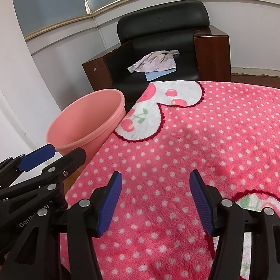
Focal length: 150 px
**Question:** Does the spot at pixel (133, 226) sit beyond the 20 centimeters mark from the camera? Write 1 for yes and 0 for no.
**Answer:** 0

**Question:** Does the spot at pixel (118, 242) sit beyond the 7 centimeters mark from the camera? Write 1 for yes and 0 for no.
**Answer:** 1

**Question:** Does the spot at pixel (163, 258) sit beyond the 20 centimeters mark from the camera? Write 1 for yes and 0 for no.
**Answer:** 0

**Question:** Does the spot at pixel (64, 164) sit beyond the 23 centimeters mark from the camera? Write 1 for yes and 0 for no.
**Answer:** 0

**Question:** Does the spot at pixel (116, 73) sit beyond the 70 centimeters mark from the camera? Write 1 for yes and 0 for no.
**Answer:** 1

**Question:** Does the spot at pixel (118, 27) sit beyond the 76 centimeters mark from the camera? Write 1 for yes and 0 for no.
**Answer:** 1

